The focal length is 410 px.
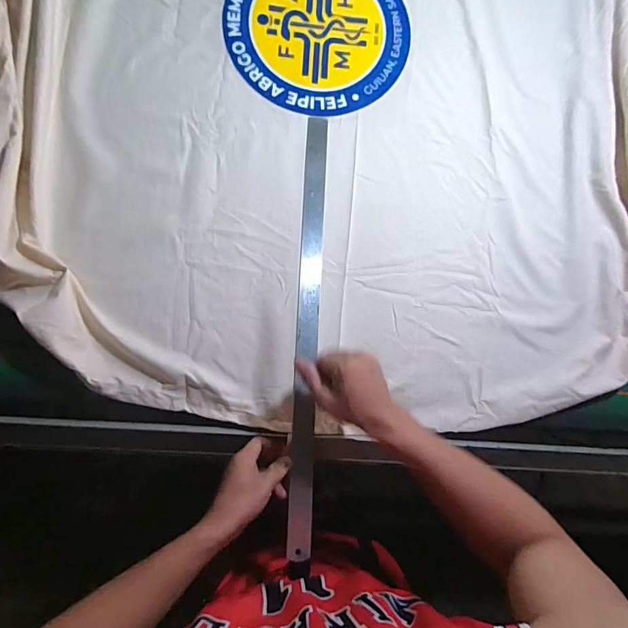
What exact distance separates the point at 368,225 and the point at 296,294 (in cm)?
15.5

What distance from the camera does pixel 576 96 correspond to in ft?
2.276

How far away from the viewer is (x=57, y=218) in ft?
1.940

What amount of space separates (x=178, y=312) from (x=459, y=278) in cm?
42.0

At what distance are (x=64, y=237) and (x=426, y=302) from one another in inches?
21.01

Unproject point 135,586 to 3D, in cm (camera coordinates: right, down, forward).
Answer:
(-17.8, 27.2, 39.1)

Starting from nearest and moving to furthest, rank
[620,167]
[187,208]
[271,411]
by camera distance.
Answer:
1. [271,411]
2. [187,208]
3. [620,167]

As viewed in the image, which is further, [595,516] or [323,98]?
[595,516]

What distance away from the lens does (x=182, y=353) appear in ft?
1.897

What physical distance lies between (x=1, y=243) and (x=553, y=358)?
782mm

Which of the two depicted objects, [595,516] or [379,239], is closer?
[379,239]

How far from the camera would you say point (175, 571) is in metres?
0.412

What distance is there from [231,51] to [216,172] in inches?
7.92

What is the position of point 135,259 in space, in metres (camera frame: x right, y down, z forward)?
(-0.255, -0.077, 0.593)

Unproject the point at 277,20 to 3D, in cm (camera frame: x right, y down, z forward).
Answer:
(-5.9, -46.2, 68.8)

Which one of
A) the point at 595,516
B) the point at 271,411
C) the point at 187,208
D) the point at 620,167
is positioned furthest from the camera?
the point at 595,516

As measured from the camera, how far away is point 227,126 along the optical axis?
64.8cm

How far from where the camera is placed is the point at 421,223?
64.5 cm

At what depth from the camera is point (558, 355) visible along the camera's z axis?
0.619 metres

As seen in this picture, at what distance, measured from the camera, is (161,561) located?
16.39 inches

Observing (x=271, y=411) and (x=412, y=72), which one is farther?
(x=412, y=72)

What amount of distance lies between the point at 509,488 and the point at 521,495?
13 millimetres

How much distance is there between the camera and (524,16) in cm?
72.5
